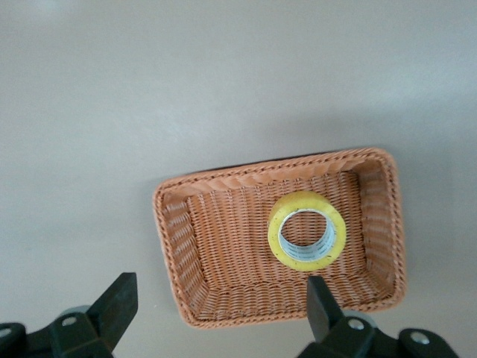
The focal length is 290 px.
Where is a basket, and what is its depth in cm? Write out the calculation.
Position in the image: (179, 239)
Endpoints: (163, 252), (402, 226)
Size in pixels = sqrt((402 - 163)**2 + (252 - 226)**2) = 240 px
True size ~ 34.7 cm
Depth = focal length * true size / size in pixels = 290 * 34.7 / 240 = 41.9 cm
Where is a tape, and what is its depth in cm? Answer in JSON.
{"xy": [307, 230], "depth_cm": 47.7}
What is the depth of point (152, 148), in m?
0.47
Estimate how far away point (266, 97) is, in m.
0.44
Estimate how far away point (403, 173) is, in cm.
45.3
